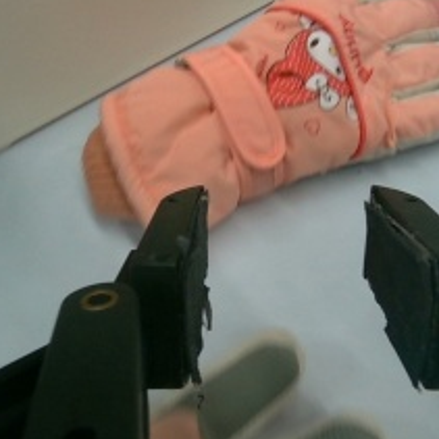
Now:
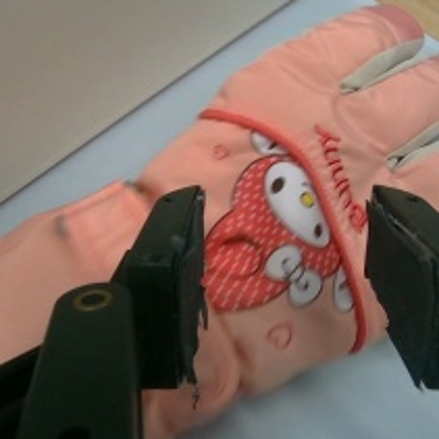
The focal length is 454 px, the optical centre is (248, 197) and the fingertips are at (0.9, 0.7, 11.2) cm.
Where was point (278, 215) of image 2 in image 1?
[314, 58]
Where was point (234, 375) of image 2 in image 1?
[282, 148]
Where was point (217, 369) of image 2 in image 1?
[271, 143]
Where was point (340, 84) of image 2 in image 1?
out of view
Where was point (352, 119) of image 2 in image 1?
[364, 18]
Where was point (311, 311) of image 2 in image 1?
[332, 114]
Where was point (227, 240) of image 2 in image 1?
[282, 73]
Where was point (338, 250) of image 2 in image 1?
[349, 86]
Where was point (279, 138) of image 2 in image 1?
[316, 18]
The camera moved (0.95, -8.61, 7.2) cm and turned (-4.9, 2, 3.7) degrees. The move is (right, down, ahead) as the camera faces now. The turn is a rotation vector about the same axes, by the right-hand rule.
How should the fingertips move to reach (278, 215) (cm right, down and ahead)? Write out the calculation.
In image 1: (314, 58)
Lens distortion: small
Corrected for the turn = (314, 58) rotated by (4.9, -2, -3.7) degrees = (289, 11)
Disparity in y = 11 − 215 = -204 px
Pixels from centre = 11 − 197 = -186 px
Depth = (focal length × move down − pixels from centre × move ahead) ÷ disparity = (454 × (-8.61) − (-186) × 7.2) ÷ (-204) = (-3908.94 − (-1339.2)) ÷ (-204) = -2569.74 ÷ (-204) = 12.6 cm
Right of the camera = (x − centre x) × depth ÷ focal length = (278 − 248) × 12.6 ÷ 454 = 0.8 cm
Down from the camera = (y − centre y) × depth ÷ focal length = (215 − 197) × 12.6 ÷ 454 = 0.5 cm
Offset = (right, down, depth) − fingertips = (0.8, 0.5, 12.6) − (0.9, 0.7, 11.2) = (-0.1, -0.2, 1.4) cm
Between the fingers? maybe
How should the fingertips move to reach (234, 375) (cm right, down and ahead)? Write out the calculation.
In image 1: (282, 148)
Lens distortion: small
Corrected for the turn = (282, 148) rotated by (4.9, -2, -3.7) degrees = (262, 107)
Disparity in y = 107 − 375 = -268 px
Pixels from centre = 107 − 197 = -90 px
Depth = (focal length × move down − pixels from centre × move ahead) ÷ disparity = (454 × (-8.61) − (-90) × 7.2) ÷ (-268) = (-3908.94 − (-648)) ÷ (-268) = -3260.94 ÷ (-268) = 12.2 cm
Right of the camera = (x − centre x) × depth ÷ focal length = (234 − 248) × 12.2 ÷ 454 = -0.4 cm
Down from the camera = (y − centre y) × depth ÷ focal length = (375 − 197) × 12.2 ÷ 454 = 4.8 cm
Offset = (right, down, depth) − fingertips = (-0.4, 4.8, 12.2) − (0.9, 0.7, 11.2) = (-1.3, 4.1, 1.0) cm
Between the fingers? no
